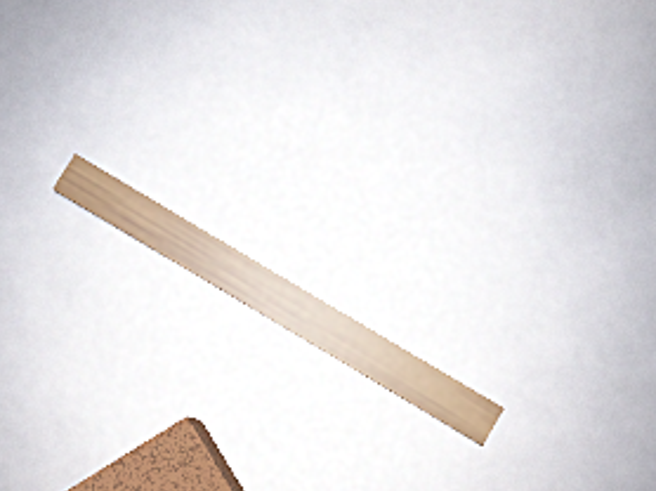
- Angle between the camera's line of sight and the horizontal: 81 deg
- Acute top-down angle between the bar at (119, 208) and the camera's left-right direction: 31 deg
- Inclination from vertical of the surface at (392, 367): 90 deg
